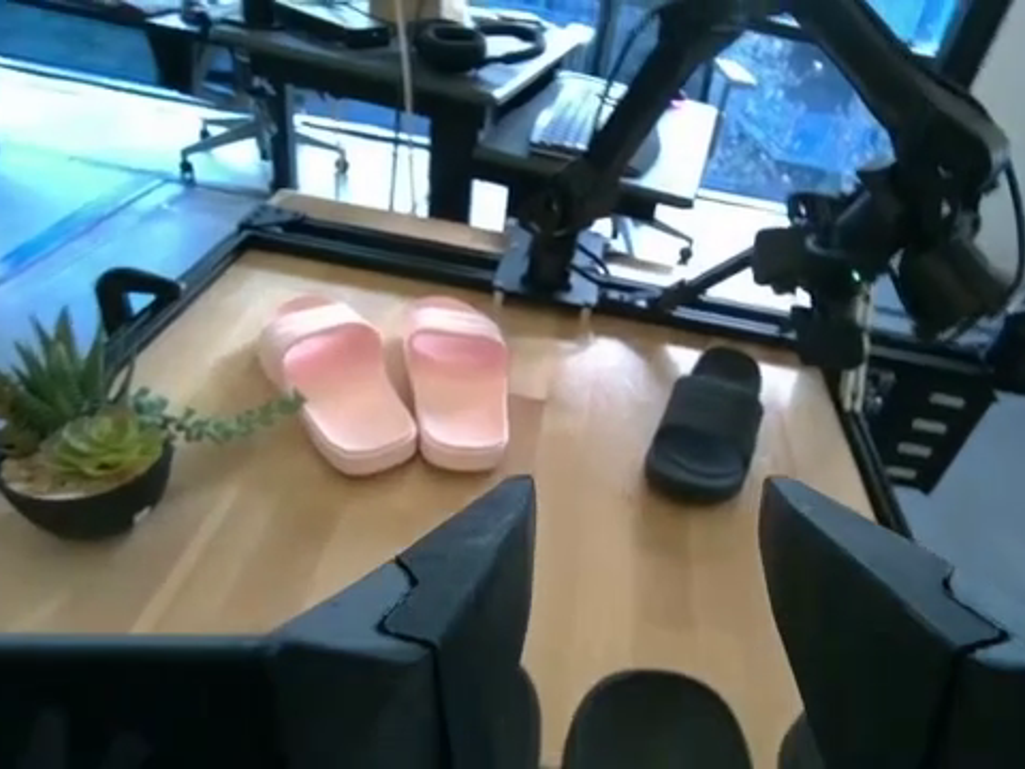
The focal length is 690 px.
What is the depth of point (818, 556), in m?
0.084
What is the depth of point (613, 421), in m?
0.710
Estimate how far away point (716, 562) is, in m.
0.584
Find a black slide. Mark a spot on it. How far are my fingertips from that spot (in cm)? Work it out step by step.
Where the fingertips would meet: pixel (653, 512), depth ≈ 11.0 cm
Black slide: pixel (645, 723), depth ≈ 27.4 cm
Ahead = object depth - fingertip depth = 27.4 - 11.0 = 16.4 cm
Right of the fingertips ≈ 1.2 cm
Down from the fingertips ≈ 11.3 cm
Straight-line distance = sqrt(ahead^2 + right^2 + down^2) = sqrt(16.4^2 + 1.2^2 + 11.3^2) = 20.0 cm
